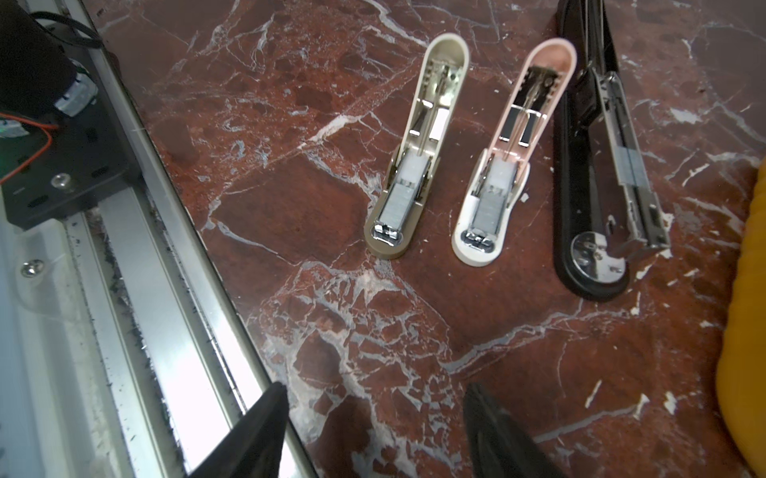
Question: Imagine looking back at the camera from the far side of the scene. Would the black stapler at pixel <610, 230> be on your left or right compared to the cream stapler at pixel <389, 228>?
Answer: left

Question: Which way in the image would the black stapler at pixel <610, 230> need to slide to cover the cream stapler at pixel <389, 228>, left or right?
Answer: left

